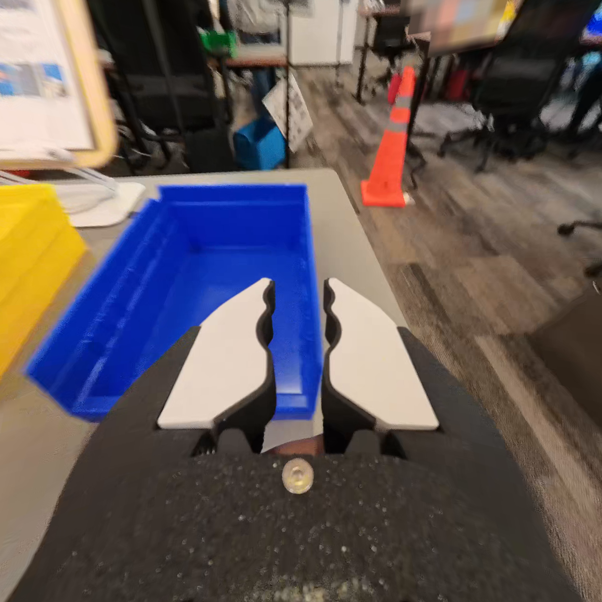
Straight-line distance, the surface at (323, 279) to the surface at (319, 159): 2.317 m.
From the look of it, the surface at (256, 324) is 0.094 m from the camera.
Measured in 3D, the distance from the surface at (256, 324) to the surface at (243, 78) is 4.056 m.
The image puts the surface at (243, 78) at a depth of 3.051 m.
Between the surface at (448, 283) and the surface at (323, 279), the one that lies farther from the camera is the surface at (448, 283).
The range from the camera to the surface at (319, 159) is 2.318 m.
